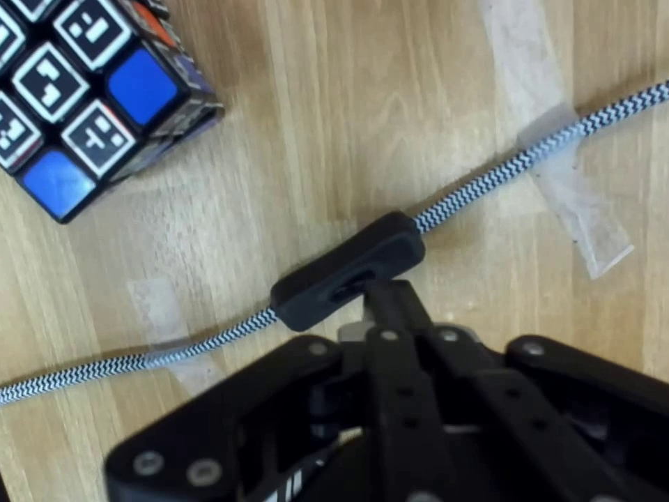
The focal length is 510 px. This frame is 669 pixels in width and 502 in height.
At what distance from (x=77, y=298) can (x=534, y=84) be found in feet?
0.615

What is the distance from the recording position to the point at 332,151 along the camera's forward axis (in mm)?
183

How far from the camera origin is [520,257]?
0.639 ft

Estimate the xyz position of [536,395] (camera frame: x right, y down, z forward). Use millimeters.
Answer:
(38, 27, 100)

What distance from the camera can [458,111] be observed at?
179 millimetres

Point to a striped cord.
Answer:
(83, 376)

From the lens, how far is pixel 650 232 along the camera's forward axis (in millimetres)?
193

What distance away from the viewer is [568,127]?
0.177 metres

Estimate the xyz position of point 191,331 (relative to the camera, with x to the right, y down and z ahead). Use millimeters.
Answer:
(-58, 33, 204)

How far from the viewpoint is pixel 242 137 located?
18.1 centimetres

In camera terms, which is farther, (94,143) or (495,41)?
(495,41)

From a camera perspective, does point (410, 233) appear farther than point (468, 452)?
Yes

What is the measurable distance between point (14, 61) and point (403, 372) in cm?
12.1

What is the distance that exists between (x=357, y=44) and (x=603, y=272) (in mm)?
122

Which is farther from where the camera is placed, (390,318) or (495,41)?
(495,41)

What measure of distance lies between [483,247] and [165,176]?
12.1cm

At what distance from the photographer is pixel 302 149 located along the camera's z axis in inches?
7.18

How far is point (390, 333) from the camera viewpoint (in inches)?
5.10
